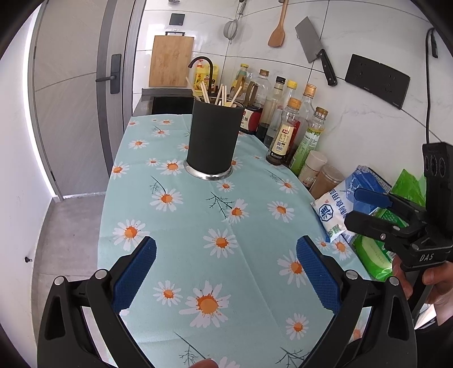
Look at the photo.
### Look at the dark faucet. Is the black cylindrical utensil holder at column 211, row 139 closer to the camera than that, or farther?
1) farther
2) closer
2

### Which is it in the photo: is the black cylindrical utensil holder at column 211, row 139 up or down from the dark faucet?
1) up
2) down
2

### Is the measured width of the black cylindrical utensil holder at column 211, row 139 above 20 centimetres?
1) No
2) Yes
1

